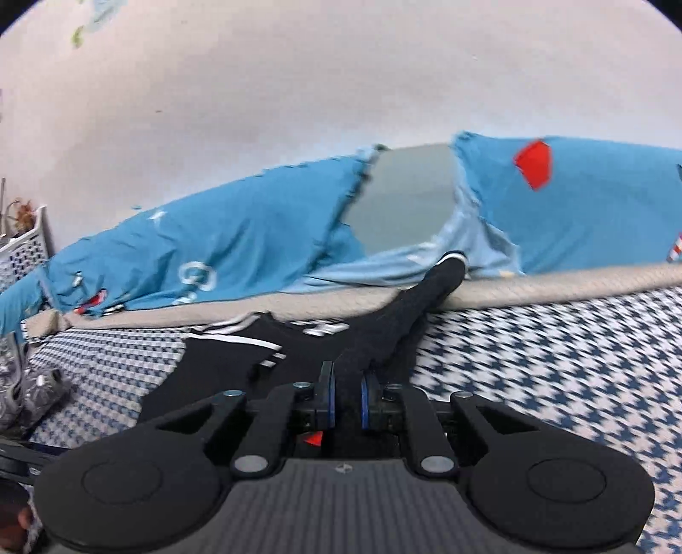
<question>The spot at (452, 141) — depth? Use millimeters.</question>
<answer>332</answer>
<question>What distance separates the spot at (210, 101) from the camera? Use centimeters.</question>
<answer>41.7</answer>
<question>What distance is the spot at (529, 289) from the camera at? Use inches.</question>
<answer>11.8</answer>
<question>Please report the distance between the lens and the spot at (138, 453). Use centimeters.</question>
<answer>5.2</answer>
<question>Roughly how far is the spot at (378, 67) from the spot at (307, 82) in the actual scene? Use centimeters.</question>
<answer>10.3</answer>
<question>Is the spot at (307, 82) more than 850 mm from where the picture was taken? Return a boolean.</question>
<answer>False</answer>
